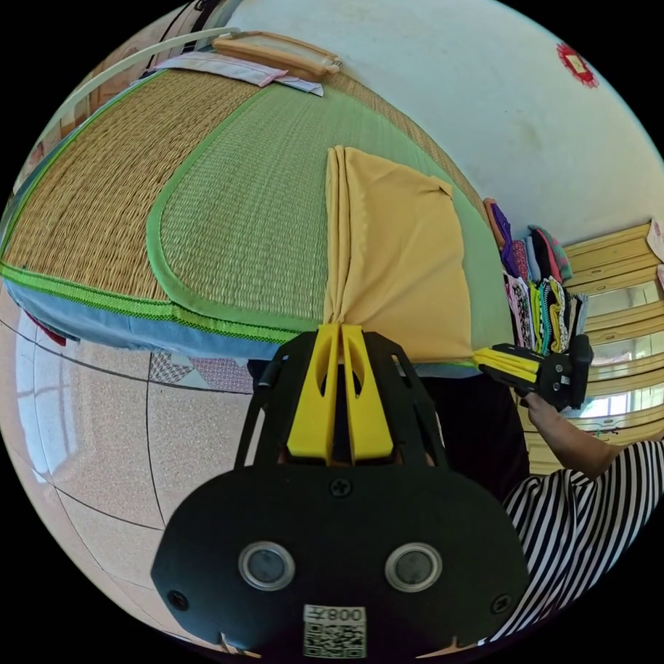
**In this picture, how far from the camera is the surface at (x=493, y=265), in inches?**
about 37.2 inches

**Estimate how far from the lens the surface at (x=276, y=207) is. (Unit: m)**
about 0.282 metres

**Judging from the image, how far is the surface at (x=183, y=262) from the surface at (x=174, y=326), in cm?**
about 7.6 centimetres

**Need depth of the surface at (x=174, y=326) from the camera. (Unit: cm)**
about 19.9 centimetres

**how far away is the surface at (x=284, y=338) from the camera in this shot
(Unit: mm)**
about 257 millimetres

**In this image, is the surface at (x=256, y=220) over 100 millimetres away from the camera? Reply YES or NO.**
YES

